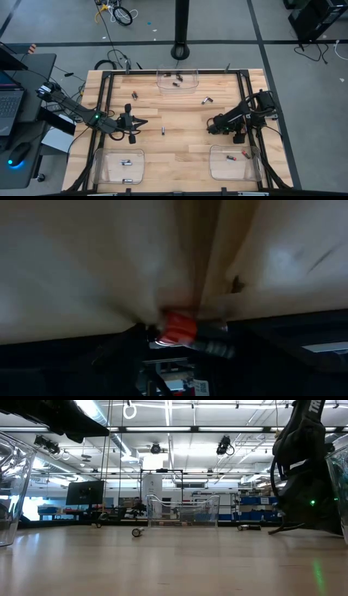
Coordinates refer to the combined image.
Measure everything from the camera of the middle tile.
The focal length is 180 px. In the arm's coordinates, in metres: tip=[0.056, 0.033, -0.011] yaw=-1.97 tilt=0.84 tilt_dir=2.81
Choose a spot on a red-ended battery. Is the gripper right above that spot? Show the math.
Red-ended battery: pixel (177, 329)
Going straight down, the gripper lands at: (192, 323)
Gap right in the picture ~ -0.010 m
Gap up in the picture ~ 0.022 m (measured in the arm's xy plane; from this camera angle, the point appears below the landing spot)
Picture right, in the arm's axes = (cos(yaw), sin(yaw)) = (cos(-1.97), sin(-1.97)) = (-0.389, -0.921)
Picture up, in the arm's axes = (-sin(yaw), cos(yaw)) = (0.921, -0.389)
Move = gap right * picture right + gap up * picture up = -0.010 * (-0.389, -0.921) + 0.022 * (0.921, -0.389) = (0.024, 0.001) m
New position = tip + move = (0.056, 0.033) + (0.024, 0.001) = (0.080, 0.034) m
Length of the move = sqrt(0.024**2 + 0.001**2) = 0.024 m
Lined up (within 0.02 m)? 0.024 >= 0.02, so no
